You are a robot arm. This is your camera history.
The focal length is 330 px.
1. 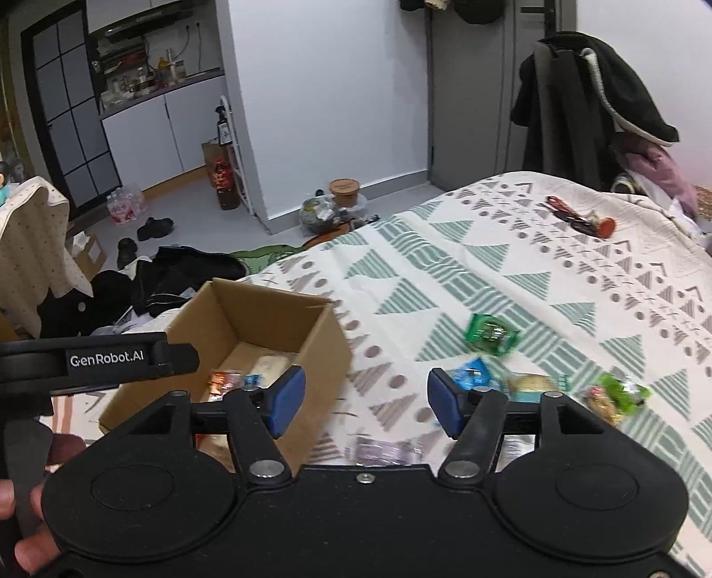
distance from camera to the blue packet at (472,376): 0.301 metres
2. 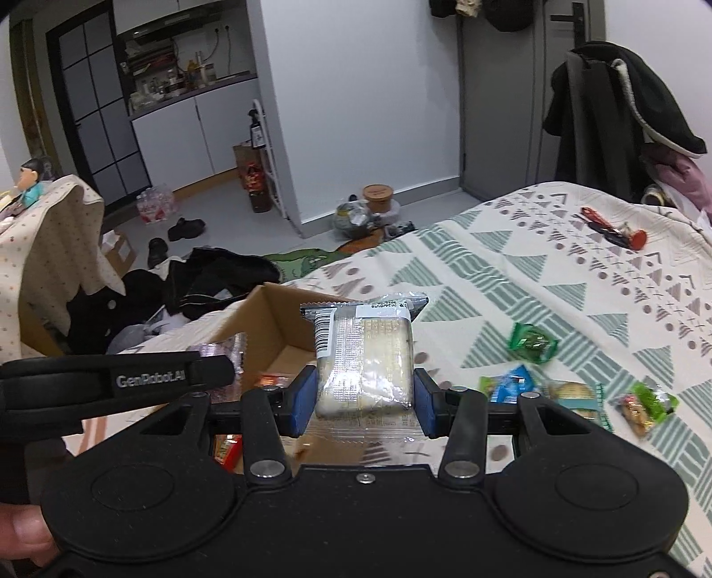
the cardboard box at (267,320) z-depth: 0.372 metres
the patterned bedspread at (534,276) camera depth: 0.449 metres
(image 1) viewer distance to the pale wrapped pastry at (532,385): 0.283 metres
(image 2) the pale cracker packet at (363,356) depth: 0.136 metres
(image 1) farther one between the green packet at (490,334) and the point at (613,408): The green packet at (490,334)
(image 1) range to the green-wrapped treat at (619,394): 0.247 metres
